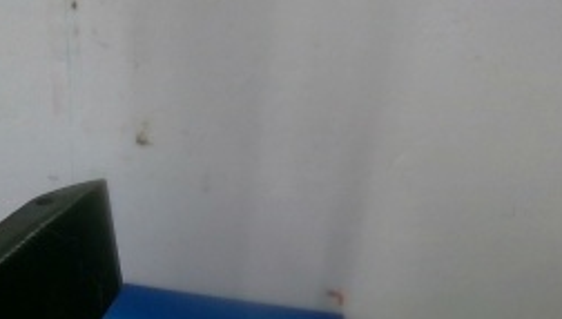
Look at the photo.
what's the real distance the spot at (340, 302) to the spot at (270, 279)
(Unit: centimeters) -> ~4 centimetres
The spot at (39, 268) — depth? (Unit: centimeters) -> ~7 centimetres
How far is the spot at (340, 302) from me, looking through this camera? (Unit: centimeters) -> ~27 centimetres
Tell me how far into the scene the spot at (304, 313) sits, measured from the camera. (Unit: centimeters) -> ~27 centimetres
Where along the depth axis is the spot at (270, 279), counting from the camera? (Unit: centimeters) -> ~27 centimetres
